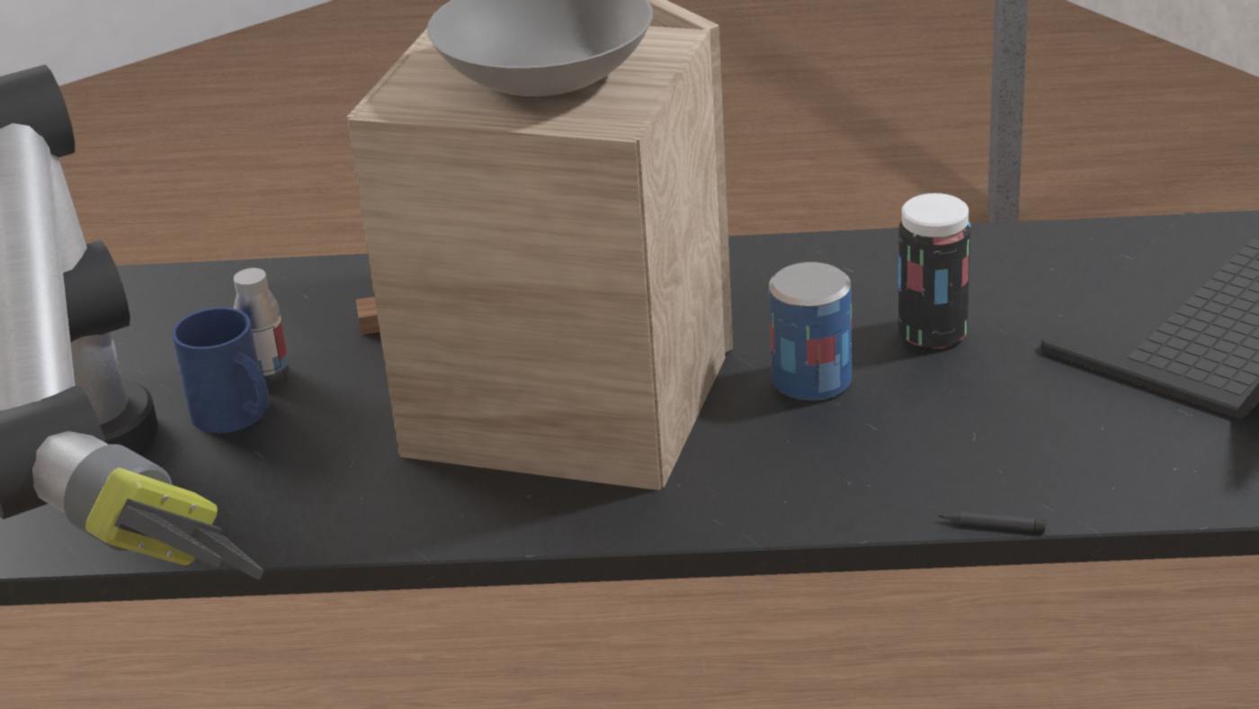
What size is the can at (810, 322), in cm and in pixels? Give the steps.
Physical size ≈ 12.6 cm
Edges: (809, 263), (812, 400)
Apparent size = sqrt((812 - 809)^2 + (400 - 263)^2) = 137 px
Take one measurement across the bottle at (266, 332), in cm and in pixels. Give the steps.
Physical size ≈ 11.8 cm
Edges: (241, 271), (286, 380)
Apparent size = sqrt((286 - 241)^2 + (380 - 271)^2) = 118 px
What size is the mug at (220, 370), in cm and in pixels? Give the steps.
Physical size ≈ 11.8 cm
Edges: (207, 308), (234, 430)
Apparent size = sqrt((234 - 207)^2 + (430 - 308)^2) = 125 px
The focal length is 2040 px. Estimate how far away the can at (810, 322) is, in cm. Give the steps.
Depth = focal length * physical size / apparent size = 2040 * 12.6 / 137 = 187.6 cm
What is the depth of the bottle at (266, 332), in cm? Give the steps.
Depth = focal length * physical size / apparent size = 2040 * 11.8 / 118 = 204.0 cm
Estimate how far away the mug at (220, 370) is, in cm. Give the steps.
Depth = focal length * physical size / apparent size = 2040 * 11.8 / 125 = 192.6 cm
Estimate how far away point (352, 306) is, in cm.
207.4
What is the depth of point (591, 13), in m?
1.75
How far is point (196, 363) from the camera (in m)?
1.86
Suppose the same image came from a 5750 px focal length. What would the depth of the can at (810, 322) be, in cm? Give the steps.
Depth = focal length * physical size / apparent size = 5750 * 12.6 / 137 = 528.8 cm
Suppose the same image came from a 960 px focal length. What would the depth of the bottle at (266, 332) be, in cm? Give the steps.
Depth = focal length * physical size / apparent size = 960 * 11.8 / 118 = 96.0 cm
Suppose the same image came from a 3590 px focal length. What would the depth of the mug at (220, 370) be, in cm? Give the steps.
Depth = focal length * physical size / apparent size = 3590 * 11.8 / 125 = 338.9 cm
